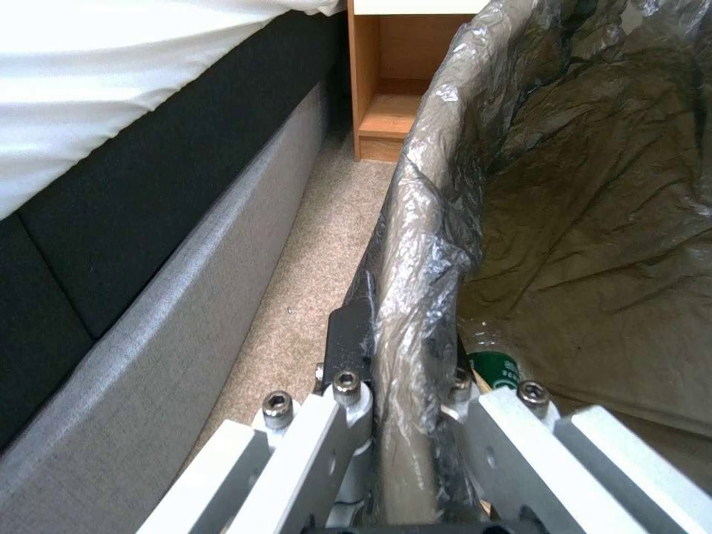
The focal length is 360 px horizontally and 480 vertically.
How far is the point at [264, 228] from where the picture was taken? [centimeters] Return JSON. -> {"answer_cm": 63.6}
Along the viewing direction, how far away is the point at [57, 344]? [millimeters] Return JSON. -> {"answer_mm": 336}
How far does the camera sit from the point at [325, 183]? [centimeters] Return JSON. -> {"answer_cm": 88.4}
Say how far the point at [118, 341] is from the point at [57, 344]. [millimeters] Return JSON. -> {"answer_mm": 54}
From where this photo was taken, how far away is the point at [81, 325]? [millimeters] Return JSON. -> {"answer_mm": 356}
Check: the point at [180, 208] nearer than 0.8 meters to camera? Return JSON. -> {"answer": true}
